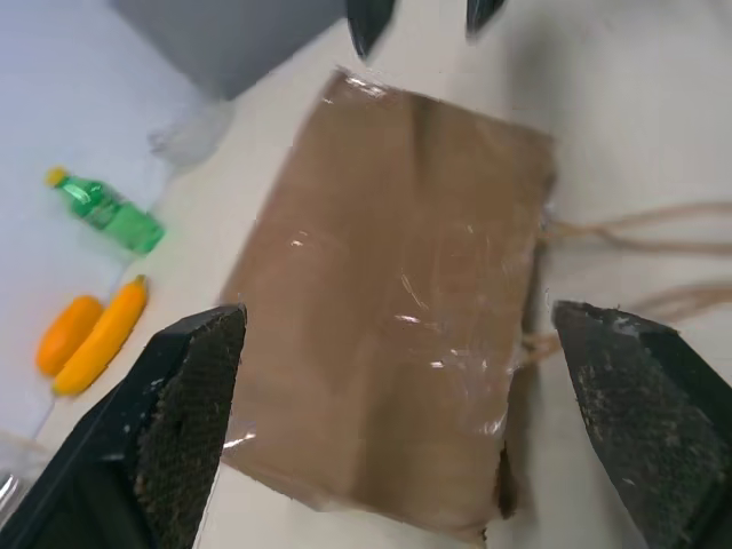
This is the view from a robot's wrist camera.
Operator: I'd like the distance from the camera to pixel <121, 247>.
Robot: Around 70.4 centimetres
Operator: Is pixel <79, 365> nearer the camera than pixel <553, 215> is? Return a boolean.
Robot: False
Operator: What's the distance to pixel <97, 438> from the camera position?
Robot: Around 5.8 centimetres
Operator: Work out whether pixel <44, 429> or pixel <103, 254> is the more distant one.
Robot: Pixel <103, 254>
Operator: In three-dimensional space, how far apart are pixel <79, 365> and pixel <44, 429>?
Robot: Around 11.6 centimetres
